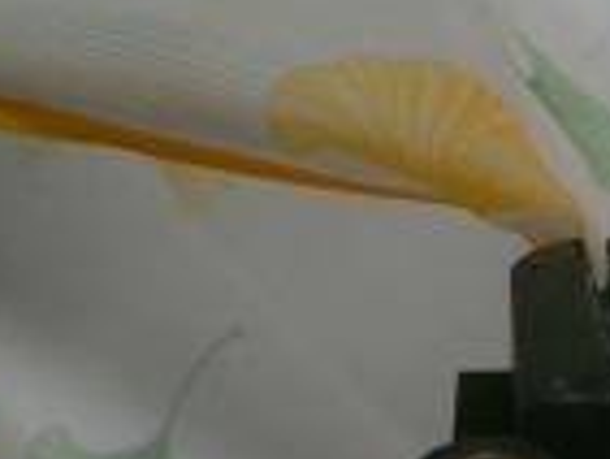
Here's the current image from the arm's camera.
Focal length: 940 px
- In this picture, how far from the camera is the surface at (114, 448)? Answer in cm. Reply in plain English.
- About 22.1 cm.
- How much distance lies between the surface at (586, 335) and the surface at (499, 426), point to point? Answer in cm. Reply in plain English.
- Roughly 1.2 cm.
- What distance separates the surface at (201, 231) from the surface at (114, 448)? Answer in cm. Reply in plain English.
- I get 5.9 cm.
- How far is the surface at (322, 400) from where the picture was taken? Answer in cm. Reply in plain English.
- That's 21.5 cm.
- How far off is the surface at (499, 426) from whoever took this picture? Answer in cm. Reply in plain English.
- Maybe 8.6 cm.
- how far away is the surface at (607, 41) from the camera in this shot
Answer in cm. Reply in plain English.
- 26.2 cm or so.
